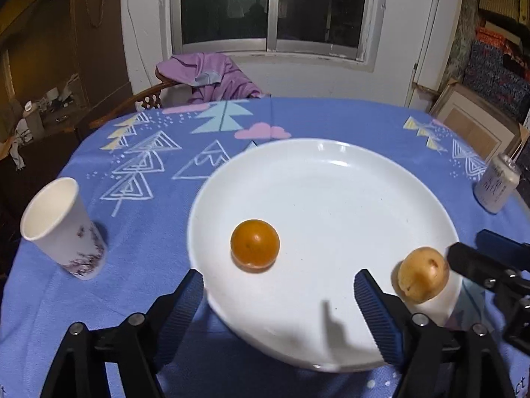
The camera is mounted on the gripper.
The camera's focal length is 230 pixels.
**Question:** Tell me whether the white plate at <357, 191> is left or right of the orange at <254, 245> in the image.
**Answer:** right

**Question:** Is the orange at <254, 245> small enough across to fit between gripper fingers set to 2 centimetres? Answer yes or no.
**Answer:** no

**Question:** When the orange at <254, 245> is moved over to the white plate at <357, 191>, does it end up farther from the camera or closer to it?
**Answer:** farther

